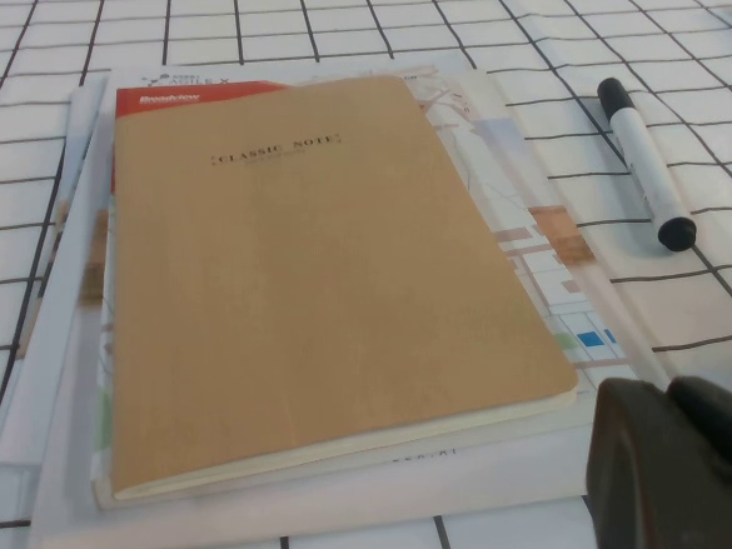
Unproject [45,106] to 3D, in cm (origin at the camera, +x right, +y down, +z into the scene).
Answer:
(-18.4, -9.6, 43.8)

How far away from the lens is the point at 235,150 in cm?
33.7

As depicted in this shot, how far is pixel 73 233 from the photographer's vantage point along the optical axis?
1.083 ft

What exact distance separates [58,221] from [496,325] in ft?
0.69

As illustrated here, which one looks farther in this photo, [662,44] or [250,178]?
[662,44]

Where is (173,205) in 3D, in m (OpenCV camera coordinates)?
(-0.078, -0.028, 0.309)

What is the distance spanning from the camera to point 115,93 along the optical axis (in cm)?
43.0

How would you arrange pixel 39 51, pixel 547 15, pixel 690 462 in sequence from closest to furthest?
pixel 690 462
pixel 39 51
pixel 547 15

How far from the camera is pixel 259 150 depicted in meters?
0.34

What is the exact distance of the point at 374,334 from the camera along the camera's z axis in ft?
0.83

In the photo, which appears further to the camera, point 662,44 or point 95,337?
point 662,44

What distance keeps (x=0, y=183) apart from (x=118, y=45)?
161 millimetres

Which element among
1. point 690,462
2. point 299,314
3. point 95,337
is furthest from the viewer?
point 95,337

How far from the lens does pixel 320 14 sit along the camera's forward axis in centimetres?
54.1

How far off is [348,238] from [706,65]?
0.31 meters

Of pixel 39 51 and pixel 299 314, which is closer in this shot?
pixel 299 314

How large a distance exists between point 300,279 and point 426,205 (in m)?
0.06

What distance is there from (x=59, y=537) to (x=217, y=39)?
36.7 cm

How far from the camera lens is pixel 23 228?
0.35m

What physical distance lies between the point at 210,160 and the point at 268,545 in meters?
0.17

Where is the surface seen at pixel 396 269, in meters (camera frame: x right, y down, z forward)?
(0.011, -0.002, 0.276)

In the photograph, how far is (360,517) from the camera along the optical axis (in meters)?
0.24

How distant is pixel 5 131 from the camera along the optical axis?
0.42 m
